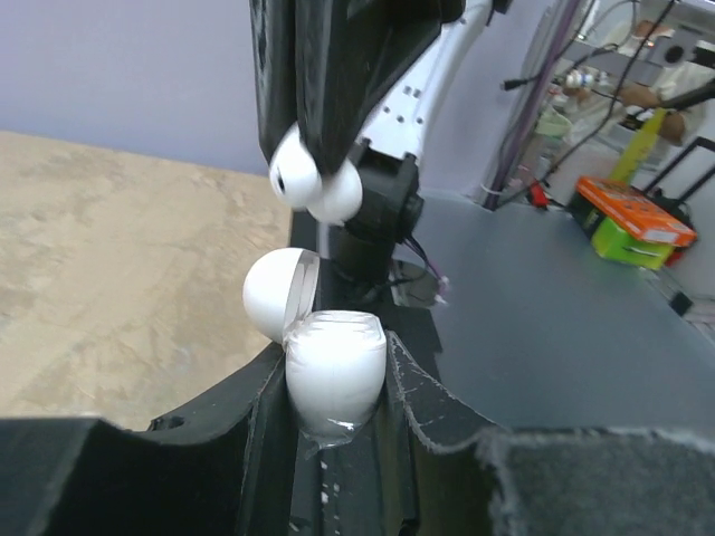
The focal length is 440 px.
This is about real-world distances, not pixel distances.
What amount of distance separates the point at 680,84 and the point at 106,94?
1290 millimetres

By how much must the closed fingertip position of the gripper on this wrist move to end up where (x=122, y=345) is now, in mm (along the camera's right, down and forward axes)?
(-195, 38, 215)

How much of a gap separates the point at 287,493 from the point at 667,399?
497 mm

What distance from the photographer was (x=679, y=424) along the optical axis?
0.432 metres

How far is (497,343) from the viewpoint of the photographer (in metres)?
0.468

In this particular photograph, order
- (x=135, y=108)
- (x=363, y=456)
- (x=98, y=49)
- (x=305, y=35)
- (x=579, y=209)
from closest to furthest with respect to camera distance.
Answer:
(x=305, y=35)
(x=363, y=456)
(x=98, y=49)
(x=135, y=108)
(x=579, y=209)

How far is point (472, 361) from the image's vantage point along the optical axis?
0.435 m

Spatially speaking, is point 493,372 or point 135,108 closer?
point 493,372

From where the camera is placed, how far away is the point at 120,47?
0.597 metres

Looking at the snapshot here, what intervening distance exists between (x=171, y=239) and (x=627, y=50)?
0.695 meters

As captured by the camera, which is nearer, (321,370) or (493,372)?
(321,370)

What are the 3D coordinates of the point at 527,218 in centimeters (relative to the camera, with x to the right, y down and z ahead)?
(28.8, -9.4, 76.5)

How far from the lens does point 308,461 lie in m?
0.319

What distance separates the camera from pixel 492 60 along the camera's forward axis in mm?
649

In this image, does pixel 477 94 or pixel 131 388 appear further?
pixel 477 94

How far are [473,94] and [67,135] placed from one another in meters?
0.627

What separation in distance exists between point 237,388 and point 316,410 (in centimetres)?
1.9

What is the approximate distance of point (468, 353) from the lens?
444mm

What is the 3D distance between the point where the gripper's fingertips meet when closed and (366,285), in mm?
335

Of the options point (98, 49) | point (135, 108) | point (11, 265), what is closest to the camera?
point (11, 265)

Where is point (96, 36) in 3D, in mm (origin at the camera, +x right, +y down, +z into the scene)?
(-367, -322, 588)

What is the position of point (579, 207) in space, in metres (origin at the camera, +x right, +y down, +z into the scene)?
(0.392, -0.118, 0.791)

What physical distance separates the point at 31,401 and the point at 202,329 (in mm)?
133

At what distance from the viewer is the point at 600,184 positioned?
772 millimetres

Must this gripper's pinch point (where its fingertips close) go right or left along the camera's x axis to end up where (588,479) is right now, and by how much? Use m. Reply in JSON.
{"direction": "right", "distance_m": 0.024}

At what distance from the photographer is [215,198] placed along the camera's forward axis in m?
0.592

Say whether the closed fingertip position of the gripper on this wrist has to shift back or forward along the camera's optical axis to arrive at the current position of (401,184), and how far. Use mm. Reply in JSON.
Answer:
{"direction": "forward", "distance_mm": 255}
